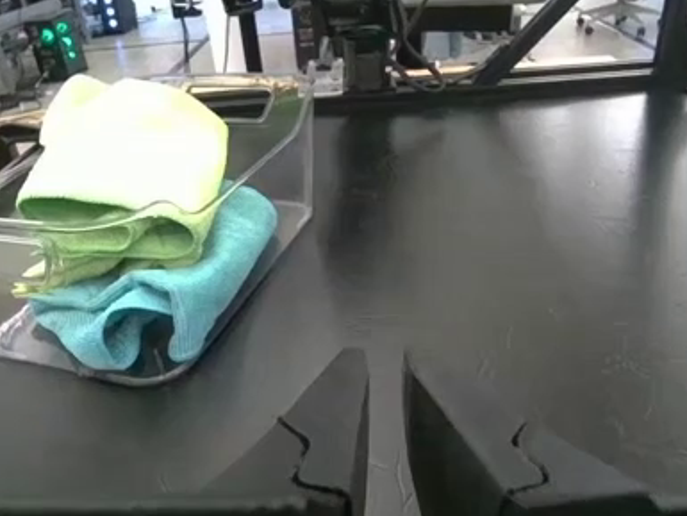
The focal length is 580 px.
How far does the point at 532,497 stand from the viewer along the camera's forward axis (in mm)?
56

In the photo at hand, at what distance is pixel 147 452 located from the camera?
27.8cm

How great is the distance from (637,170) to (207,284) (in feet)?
1.288

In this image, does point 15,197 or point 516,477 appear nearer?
point 516,477

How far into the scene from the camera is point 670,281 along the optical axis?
0.369 meters

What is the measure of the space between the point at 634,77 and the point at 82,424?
0.711 meters

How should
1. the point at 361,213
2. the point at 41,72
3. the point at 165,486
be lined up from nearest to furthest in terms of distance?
the point at 165,486 < the point at 361,213 < the point at 41,72

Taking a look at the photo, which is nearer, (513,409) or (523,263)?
(513,409)

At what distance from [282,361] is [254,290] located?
7.9 centimetres

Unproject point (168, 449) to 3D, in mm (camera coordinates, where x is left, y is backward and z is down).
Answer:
(86, -279, 94)

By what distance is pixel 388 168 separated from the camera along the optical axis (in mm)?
556

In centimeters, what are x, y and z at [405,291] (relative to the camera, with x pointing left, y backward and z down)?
(-4.0, -37.9, 2.3)

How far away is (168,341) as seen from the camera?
32.3 centimetres

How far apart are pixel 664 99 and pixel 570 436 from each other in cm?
55.6

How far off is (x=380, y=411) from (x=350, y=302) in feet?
0.317

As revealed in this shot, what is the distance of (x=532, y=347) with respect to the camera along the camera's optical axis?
1.062ft

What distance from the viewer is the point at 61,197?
1.073ft

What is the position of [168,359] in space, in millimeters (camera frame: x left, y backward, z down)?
(100, -325, 58)

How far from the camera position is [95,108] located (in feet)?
1.327

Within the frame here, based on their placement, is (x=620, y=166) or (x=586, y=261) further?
(x=620, y=166)

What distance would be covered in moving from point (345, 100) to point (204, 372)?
0.470 m

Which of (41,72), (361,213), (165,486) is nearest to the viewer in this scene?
(165,486)

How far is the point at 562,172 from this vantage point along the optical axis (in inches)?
20.38
